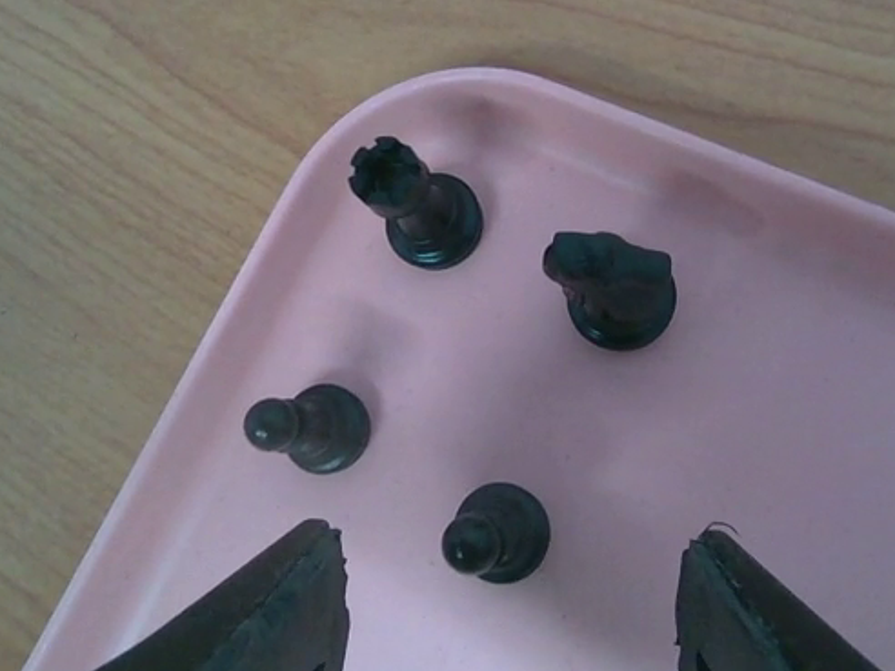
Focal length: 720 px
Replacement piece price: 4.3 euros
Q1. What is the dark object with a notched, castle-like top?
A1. A black chess rook

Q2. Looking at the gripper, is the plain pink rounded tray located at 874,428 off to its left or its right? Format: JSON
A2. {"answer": "right"}

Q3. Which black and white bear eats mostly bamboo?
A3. The giant panda

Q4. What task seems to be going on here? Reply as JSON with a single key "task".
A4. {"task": "picking up or placing chess pieces in a tray"}

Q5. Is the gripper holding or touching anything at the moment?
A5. No, the gripper's fingers are open and don't appear to be holding anything.

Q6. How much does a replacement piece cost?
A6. A replacement piece costs 4.3 euros.

